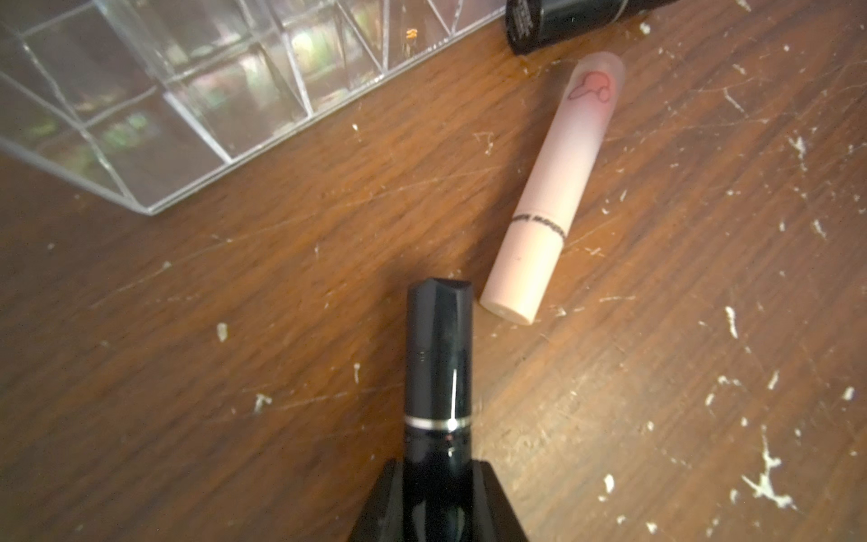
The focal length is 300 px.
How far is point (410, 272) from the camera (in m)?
0.109
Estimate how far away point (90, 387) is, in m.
0.090
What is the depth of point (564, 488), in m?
0.114
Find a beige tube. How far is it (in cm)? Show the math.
Position in the image: (543, 217)
Edge pixels: (530, 175), (581, 195)
Apparent size = sqrt((581 - 530)^2 + (195 - 175)^2) = 55 px
Physical size ≈ 1.9 cm
Depth = focal length * physical size / apparent size = 300 * 1.9 / 55 = 10.4 cm
